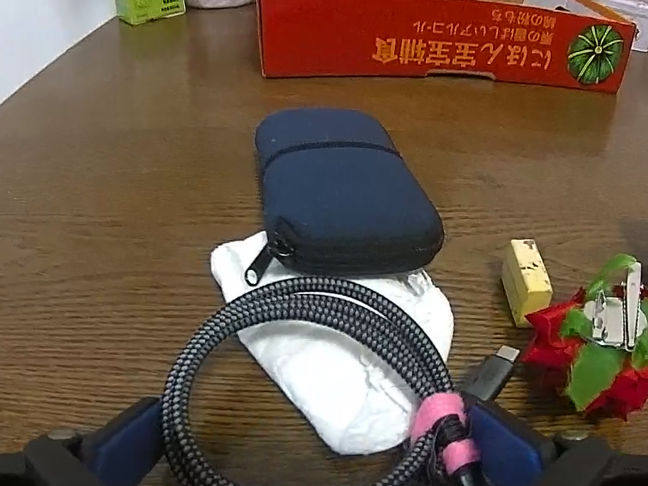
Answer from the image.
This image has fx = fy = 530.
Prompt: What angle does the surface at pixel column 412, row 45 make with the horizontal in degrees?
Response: About 88 degrees.

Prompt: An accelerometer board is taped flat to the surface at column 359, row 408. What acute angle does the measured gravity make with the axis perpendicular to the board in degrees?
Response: About 10 degrees.

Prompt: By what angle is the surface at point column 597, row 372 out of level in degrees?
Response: About 25 degrees.

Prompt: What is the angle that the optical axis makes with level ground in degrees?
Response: About 38 degrees.

